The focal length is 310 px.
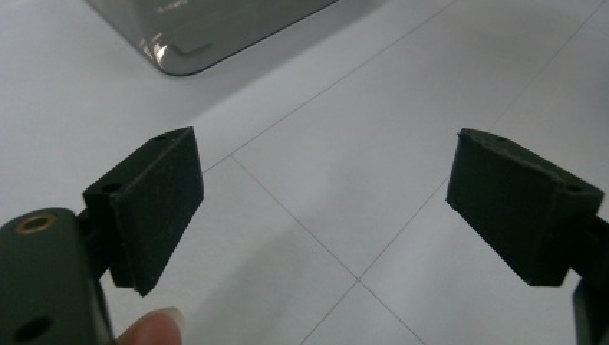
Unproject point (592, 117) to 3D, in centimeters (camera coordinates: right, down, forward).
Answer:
(19.5, -3.8, 21.0)

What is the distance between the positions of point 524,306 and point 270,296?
0.11 metres

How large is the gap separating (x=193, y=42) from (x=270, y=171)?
4.70 inches

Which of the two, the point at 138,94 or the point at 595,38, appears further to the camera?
the point at 595,38

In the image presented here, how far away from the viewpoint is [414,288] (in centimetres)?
14.0

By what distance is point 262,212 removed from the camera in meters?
0.15

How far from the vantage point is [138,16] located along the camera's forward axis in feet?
0.76

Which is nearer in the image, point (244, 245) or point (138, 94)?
point (244, 245)

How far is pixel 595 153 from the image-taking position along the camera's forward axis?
0.631ft

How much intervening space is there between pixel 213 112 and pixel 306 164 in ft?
0.22

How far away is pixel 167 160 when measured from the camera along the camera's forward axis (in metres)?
0.08

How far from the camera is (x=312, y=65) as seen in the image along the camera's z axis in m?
0.22

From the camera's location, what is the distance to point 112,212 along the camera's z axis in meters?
0.07

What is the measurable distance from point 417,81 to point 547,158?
93 millimetres

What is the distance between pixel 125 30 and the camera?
219 millimetres

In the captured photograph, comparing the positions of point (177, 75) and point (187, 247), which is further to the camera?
point (177, 75)

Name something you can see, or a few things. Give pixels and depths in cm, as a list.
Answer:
- box (194, 36): 22.1 cm

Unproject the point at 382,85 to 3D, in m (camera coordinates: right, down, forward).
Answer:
(0.053, -0.059, 0.211)
